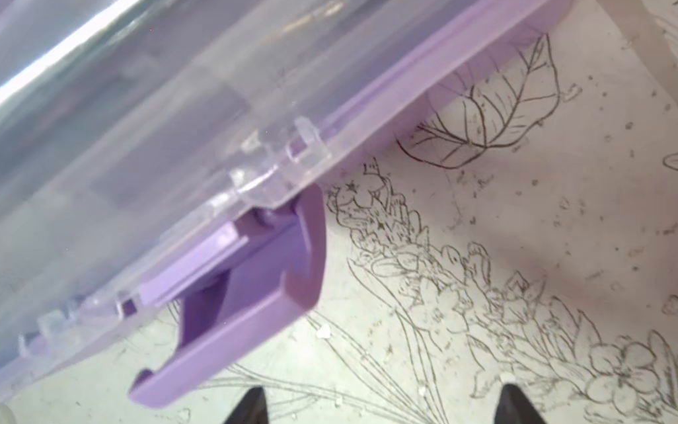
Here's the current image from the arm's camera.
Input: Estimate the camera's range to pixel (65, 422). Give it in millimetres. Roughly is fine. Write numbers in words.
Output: two hundred thirty-three millimetres
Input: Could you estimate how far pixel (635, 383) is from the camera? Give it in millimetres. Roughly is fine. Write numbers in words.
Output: one hundred forty-two millimetres
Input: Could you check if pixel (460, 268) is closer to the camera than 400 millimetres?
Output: yes
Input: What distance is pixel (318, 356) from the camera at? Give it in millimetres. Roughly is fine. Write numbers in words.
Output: one hundred eighty-three millimetres
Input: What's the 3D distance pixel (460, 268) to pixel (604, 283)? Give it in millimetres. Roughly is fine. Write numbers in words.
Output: forty-seven millimetres
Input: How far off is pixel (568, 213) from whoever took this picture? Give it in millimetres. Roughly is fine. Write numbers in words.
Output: one hundred forty-six millimetres
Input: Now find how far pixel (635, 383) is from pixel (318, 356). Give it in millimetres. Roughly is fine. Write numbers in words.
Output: one hundred eleven millimetres
